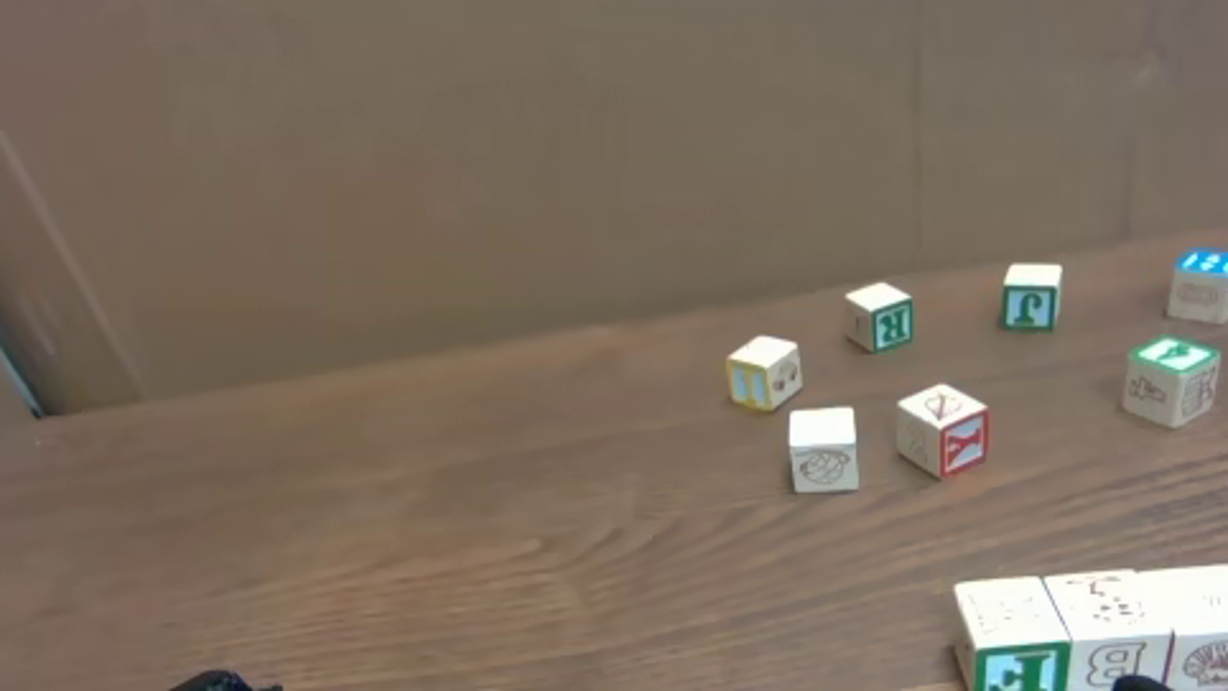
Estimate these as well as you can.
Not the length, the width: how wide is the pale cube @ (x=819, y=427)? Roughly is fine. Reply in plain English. I'd estimate 3 cm.
